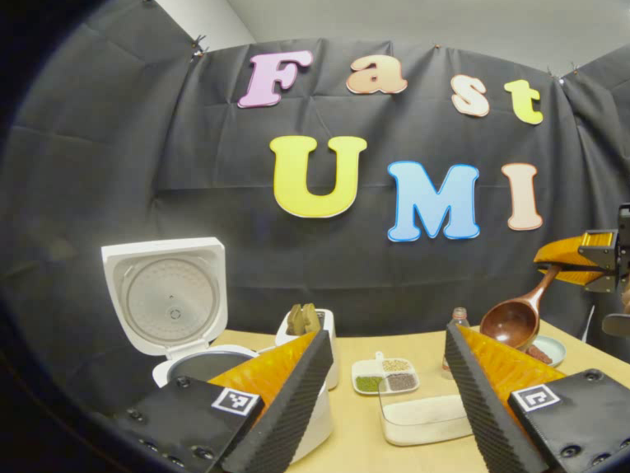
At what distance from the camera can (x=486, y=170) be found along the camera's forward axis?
0.833 m

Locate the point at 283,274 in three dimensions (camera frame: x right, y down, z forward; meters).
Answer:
(-0.118, 0.158, 0.953)

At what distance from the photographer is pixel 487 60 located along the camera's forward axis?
766 millimetres

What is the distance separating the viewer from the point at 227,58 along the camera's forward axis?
93.5 centimetres

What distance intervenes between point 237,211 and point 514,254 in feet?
3.601

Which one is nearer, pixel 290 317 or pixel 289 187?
pixel 290 317

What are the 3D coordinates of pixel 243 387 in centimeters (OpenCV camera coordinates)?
(-3.5, 7.1, 9.2)

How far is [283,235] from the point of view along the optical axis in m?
0.944

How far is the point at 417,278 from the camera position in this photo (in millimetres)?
898

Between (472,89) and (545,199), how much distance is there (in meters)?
0.646

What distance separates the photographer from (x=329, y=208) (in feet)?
3.032

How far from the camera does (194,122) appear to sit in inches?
36.97

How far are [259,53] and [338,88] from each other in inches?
18.60

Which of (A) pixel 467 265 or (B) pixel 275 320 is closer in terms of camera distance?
(A) pixel 467 265

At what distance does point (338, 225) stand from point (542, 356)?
0.819 meters

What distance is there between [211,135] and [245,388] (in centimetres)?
107.5

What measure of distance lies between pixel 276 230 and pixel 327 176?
285 millimetres

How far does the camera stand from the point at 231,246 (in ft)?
3.125

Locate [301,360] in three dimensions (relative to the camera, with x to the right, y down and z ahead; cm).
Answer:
(-1.0, 6.9, 11.8)

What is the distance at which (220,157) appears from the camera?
0.943 meters

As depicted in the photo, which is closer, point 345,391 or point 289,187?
point 345,391
